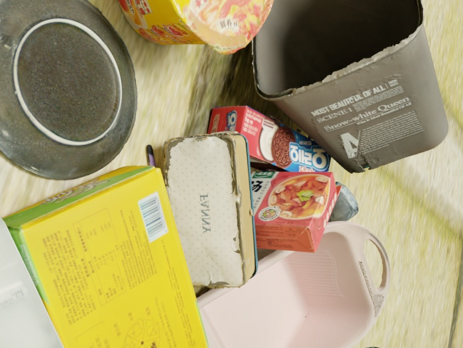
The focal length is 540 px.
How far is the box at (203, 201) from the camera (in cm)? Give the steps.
Opposite edges: (200, 135), (220, 288)
True size ≈ 17.0 cm
Size in the image = √((220 − 200)² + (288 − 135)²) = 154 px
Distance = focal length × true size ÷ size in the image = 540 × 17.0 ÷ 154 = 59.6 cm
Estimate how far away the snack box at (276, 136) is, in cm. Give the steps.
Opposite edges: (212, 108), (327, 171)
True size ≈ 17.3 cm
Size in the image = √((327 − 212)² + (171 − 108)²) = 131 px
Distance = focal length × true size ÷ size in the image = 540 × 17.3 ÷ 131 = 71.3 cm
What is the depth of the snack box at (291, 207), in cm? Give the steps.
Opposite edges: (251, 190), (341, 190)
True size ≈ 11.0 cm
Size in the image = 341 − 251 = 90 px
Distance = focal length × true size ÷ size in the image = 540 × 11.0 ÷ 90 = 66.0 cm
